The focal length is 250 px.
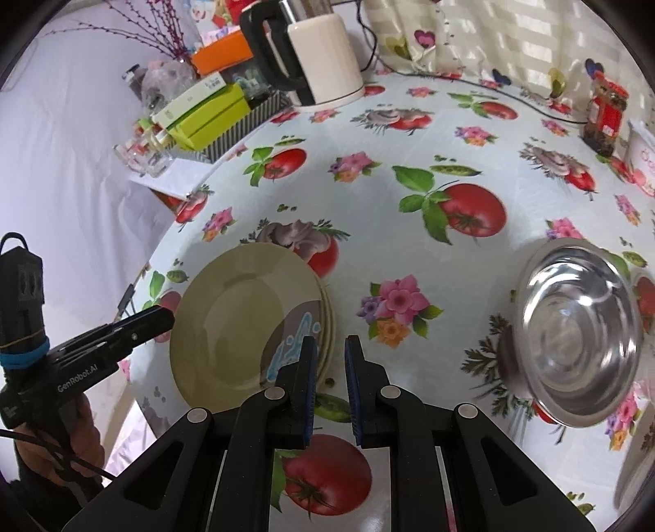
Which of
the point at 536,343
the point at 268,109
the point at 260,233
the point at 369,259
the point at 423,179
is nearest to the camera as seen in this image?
the point at 536,343

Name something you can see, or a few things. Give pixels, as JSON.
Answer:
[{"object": "jar", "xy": [605, 115]}, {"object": "steel bowl", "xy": [581, 327]}, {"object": "white kettle", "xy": [319, 53]}]

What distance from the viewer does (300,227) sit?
0.249 metres

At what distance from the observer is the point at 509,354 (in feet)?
0.447

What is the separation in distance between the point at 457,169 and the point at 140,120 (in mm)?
965

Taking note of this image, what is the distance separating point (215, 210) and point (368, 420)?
333 mm

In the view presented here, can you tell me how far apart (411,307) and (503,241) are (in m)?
0.102

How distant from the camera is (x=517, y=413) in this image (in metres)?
0.115

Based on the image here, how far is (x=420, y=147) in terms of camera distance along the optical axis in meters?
0.255

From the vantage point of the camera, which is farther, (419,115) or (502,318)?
(419,115)

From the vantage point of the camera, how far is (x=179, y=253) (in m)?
0.306

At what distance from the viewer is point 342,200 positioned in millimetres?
248

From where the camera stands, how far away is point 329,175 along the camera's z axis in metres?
0.274

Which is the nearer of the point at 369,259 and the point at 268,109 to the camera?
the point at 369,259

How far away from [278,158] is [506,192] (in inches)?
11.67

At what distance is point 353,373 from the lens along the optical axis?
9.3cm

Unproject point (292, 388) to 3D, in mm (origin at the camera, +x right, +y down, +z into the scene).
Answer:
(-13, 40, 85)

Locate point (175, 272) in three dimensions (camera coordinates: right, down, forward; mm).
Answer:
(-198, -8, 288)
